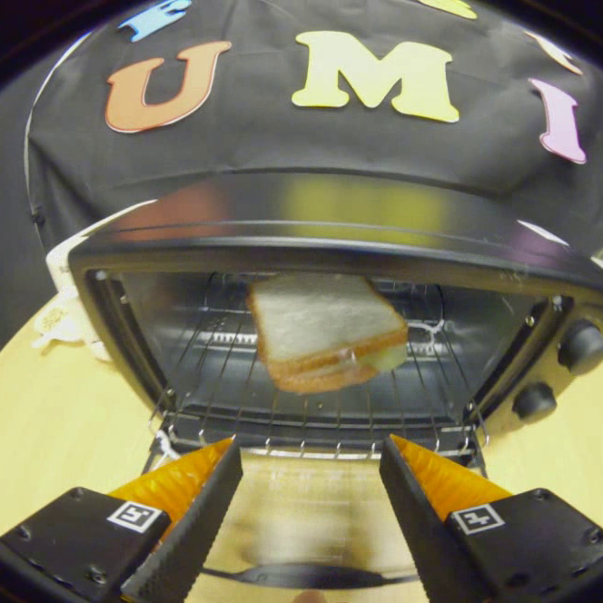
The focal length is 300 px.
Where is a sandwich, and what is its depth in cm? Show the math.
Location: (326, 331)
Edges: (258, 342), (400, 314)
Size in pixels = √((400 - 258)² + (342 - 314)²) = 145 px
Actual size ≈ 10.6 cm
Distance from the camera = focal length · actual size / size in pixels = 300 · 10.6 / 145 = 21.9 cm
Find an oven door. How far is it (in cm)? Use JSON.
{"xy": [300, 518], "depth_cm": 18.6}
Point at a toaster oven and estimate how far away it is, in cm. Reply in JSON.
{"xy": [345, 263], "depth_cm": 11.4}
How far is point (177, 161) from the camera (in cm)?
48.6
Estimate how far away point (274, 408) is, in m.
0.24
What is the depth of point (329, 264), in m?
0.12
